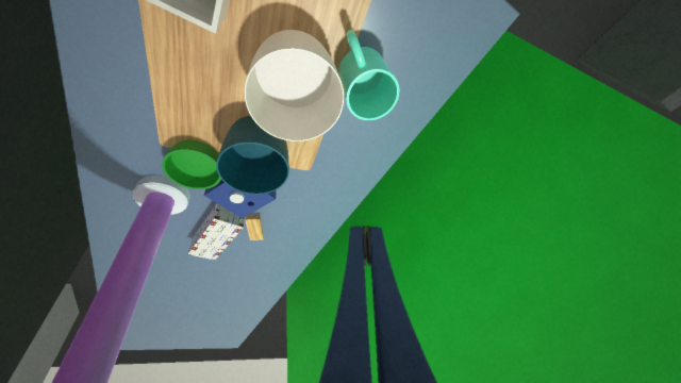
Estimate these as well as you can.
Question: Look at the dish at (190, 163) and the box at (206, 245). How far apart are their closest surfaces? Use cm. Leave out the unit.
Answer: 7

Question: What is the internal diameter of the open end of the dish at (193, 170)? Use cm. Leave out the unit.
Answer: 8

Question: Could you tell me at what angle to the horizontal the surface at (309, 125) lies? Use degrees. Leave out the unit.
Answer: 88

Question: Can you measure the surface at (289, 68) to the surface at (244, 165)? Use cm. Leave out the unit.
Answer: 18

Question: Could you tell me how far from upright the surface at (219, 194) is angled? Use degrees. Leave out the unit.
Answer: 89

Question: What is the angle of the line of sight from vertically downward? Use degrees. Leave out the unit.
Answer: 47

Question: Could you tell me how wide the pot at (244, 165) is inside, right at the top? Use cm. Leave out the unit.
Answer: 10

